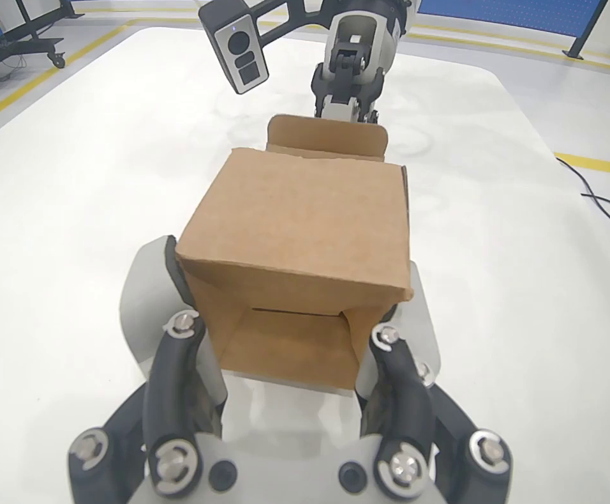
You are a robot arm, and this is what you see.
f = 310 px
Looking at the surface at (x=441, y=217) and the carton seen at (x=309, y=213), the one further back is the surface at (x=441, y=217).
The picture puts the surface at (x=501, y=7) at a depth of 2.392 m.
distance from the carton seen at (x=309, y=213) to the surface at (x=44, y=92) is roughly 2.328 m
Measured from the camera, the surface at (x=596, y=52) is 2.437 m away.
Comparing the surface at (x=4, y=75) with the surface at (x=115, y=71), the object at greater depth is the surface at (x=4, y=75).
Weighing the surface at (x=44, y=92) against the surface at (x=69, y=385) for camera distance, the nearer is the surface at (x=69, y=385).
